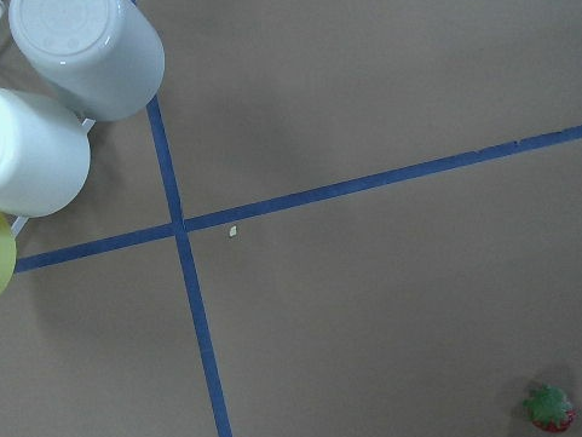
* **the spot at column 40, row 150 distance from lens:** 28.8 cm
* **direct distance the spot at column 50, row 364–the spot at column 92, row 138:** 17.1 cm
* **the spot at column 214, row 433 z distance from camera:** 41.1 cm
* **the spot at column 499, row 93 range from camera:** 44.0 cm
